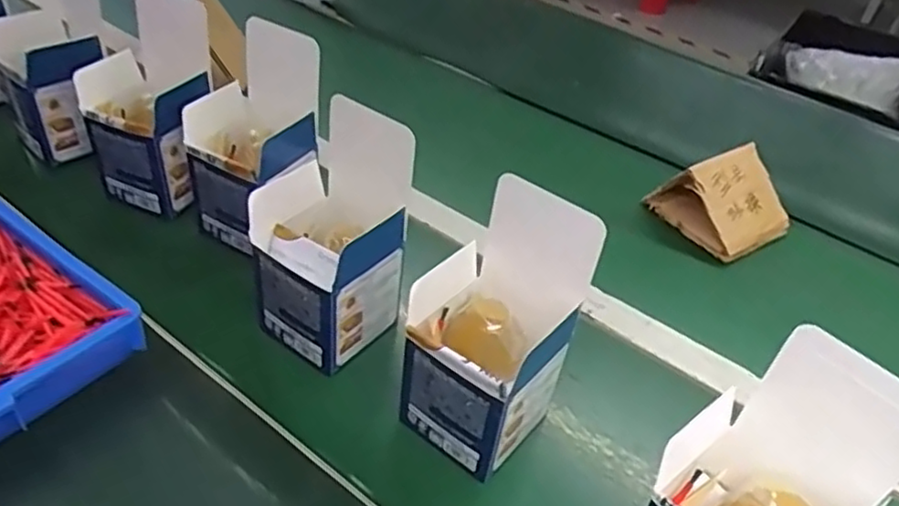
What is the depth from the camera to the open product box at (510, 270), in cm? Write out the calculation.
Edges: (536, 185), (446, 454)
Real size across the view ≈ 19.0 cm
Apparent size = sqrt((536 - 446)^2 + (454 - 185)^2) = 284 px
Focal length ≈ 680 px
Distance from the camera = focal length * real size / apparent size = 680 * 19.0 / 284 = 45.5 cm
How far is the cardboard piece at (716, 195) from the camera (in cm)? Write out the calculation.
Edges: (643, 203), (756, 146)
Real size across the view ≈ 13.2 cm
Apparent size = sqrt((756 - 643)^2 + (203 - 146)^2) = 127 px
Distance from the camera = focal length * real size / apparent size = 680 * 13.2 / 127 = 70.7 cm
